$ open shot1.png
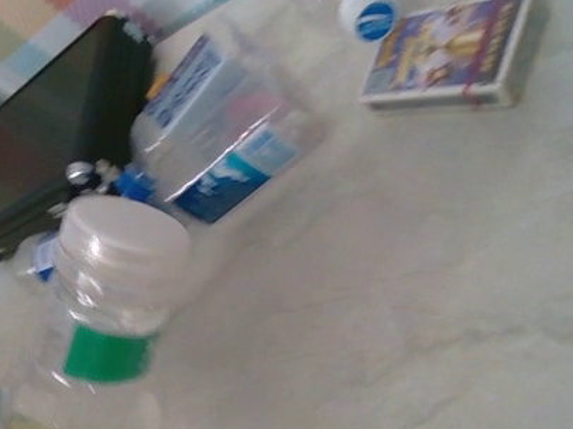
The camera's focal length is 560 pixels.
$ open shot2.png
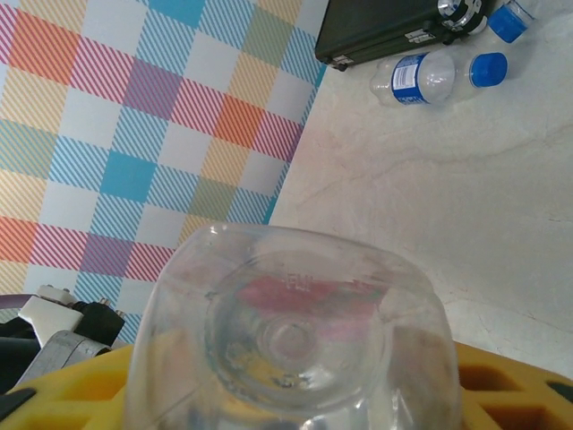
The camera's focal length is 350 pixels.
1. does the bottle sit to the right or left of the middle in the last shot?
right
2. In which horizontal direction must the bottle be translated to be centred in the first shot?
right
